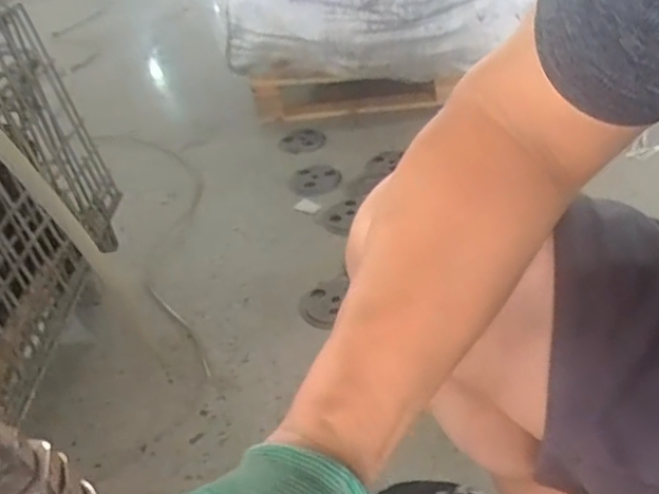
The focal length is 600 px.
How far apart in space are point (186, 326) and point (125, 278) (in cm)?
19.2

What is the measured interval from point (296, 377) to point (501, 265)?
67.8 centimetres

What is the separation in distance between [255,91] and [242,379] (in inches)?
37.63

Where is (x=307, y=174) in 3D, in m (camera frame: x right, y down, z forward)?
(-0.052, -0.174, 1.452)

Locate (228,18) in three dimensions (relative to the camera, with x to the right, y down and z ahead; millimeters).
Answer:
(-254, -576, 1532)

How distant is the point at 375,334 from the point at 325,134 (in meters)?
1.39

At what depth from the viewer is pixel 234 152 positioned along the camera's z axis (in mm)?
1631

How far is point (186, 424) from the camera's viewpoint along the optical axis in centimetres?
90.9

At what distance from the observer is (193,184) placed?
1.48 meters

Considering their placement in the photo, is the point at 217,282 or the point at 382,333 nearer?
the point at 382,333

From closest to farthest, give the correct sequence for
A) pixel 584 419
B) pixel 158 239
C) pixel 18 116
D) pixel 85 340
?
pixel 584 419 < pixel 18 116 < pixel 85 340 < pixel 158 239

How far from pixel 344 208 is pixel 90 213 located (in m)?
0.52

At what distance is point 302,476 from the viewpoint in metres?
0.24

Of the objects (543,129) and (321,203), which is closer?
(543,129)

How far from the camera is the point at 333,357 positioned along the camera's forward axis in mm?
281

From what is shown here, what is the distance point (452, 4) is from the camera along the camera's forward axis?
4.208 feet

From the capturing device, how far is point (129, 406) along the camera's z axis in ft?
3.08

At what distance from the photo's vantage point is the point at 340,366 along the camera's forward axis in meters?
0.28

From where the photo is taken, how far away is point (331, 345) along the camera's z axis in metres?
0.29

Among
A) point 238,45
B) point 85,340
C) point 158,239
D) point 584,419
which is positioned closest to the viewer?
point 584,419

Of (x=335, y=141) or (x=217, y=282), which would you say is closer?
(x=217, y=282)

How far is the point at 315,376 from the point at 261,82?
1.46 meters

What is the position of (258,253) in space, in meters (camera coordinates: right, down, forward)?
(-0.145, 0.014, 1.238)
